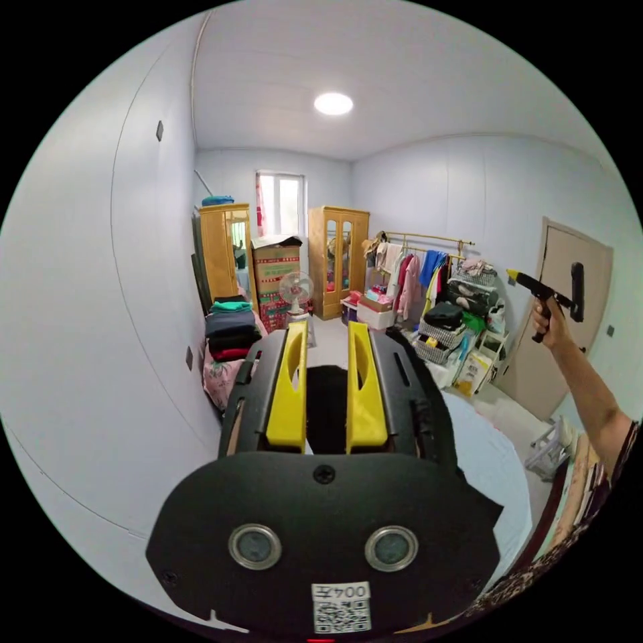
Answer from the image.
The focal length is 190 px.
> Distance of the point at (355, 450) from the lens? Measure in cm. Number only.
6.0
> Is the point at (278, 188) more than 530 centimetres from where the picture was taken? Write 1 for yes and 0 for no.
0
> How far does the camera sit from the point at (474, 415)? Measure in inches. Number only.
29.4
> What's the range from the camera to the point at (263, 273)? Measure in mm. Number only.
2354
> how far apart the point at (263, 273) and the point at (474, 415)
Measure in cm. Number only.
255.0
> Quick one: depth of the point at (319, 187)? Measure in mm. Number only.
2949
